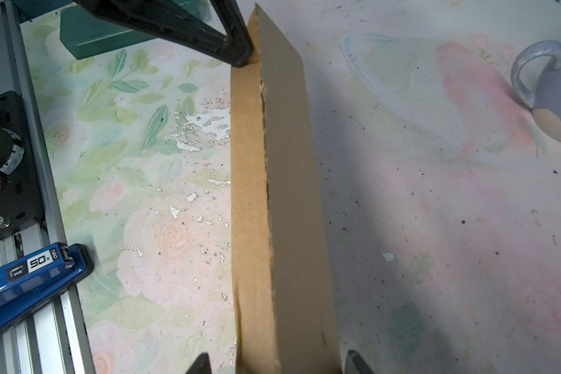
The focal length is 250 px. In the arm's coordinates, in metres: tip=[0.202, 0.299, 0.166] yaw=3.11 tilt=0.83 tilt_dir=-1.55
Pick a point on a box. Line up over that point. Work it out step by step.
Box: pixel (266, 111)
Spot straight below the gripper: (281, 339)
Error right in the image ≈ -0.003 m
Error up in the image ≈ 0.113 m
Image right, in the arm's axes = (cos(yaw), sin(yaw)) = (cos(3.11), sin(3.11)) = (-1.000, 0.032)
Image up, in the arm's axes = (-sin(yaw), cos(yaw)) = (-0.032, -1.000)
Move = error right * image right + error up * image up = -0.003 * (-1.000, 0.032) + 0.113 * (-0.032, -1.000) = (-0.001, -0.113) m
New position = tip + move = (0.202, 0.299) + (-0.001, -0.113) = (0.201, 0.186) m
Distance to move = sqrt((-0.001)^2 + (-0.113)^2) = 0.113 m
Lined up already (within 0.02 m)? 0.113 >= 0.02, so no
